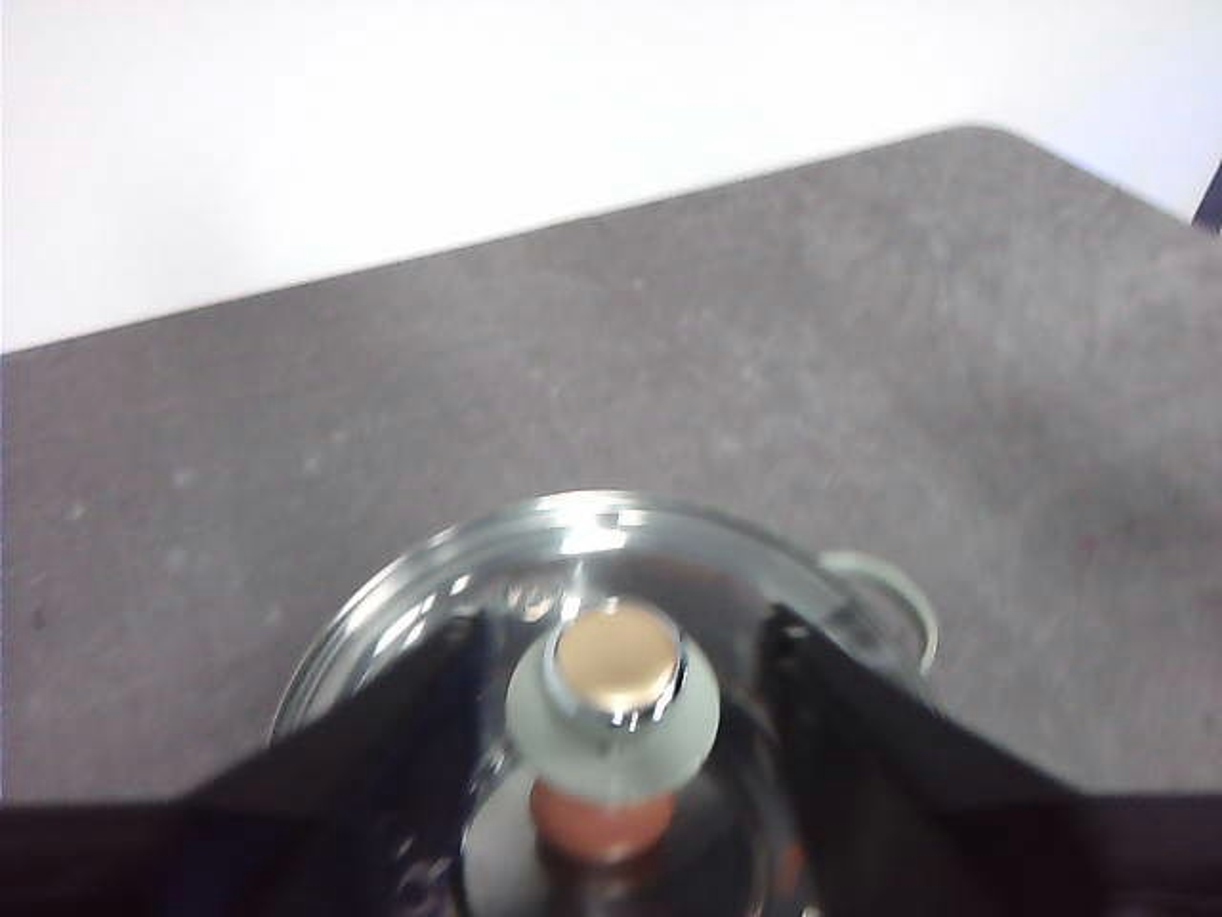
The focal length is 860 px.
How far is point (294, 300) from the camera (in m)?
0.72
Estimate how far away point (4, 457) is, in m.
0.59
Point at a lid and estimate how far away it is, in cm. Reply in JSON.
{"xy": [575, 537], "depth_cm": 39.5}
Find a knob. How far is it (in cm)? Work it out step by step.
Position in the image: (611, 677)
Edge pixels: (514, 671), (689, 777)
Size in the image = sqrt((689 - 514)**2 + (777 - 671)**2) = 205 px
Actual size ~ 7.0 cm
Distance from the camera = focal length * actual size / size in the image = 860 * 7.0 / 205 = 29.4 cm
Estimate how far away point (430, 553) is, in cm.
37.5
